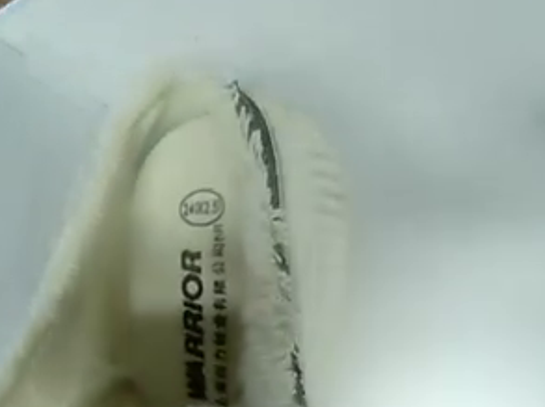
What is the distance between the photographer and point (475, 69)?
7.95 inches

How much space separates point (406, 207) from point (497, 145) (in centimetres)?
6.4

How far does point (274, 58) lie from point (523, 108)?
150 millimetres

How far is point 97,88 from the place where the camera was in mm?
271

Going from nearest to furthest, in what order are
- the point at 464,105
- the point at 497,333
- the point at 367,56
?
the point at 497,333
the point at 464,105
the point at 367,56

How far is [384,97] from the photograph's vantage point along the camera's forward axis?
0.693ft

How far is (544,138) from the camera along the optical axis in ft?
0.602

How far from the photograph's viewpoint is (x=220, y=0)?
257mm

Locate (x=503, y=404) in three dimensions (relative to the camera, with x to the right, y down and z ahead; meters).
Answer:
(0.122, 0.100, 0.161)

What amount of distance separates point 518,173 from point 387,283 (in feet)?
0.313

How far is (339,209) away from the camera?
20.1 cm

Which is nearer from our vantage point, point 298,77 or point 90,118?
point 298,77

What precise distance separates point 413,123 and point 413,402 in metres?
0.149

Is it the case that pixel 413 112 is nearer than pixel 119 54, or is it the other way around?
pixel 413 112

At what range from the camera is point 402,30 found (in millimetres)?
218

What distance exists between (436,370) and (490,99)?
0.155m

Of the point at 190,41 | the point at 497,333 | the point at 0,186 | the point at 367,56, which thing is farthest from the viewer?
the point at 0,186

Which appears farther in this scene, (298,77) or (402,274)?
(298,77)

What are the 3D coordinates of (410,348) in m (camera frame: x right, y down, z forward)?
(0.070, 0.072, 0.180)

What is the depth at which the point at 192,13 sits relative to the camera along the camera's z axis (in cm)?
26.0

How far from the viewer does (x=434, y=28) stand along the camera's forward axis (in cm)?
21.4

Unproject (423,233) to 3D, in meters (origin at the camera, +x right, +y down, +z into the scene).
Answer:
(0.076, 0.013, 0.190)

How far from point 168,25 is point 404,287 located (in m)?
0.240
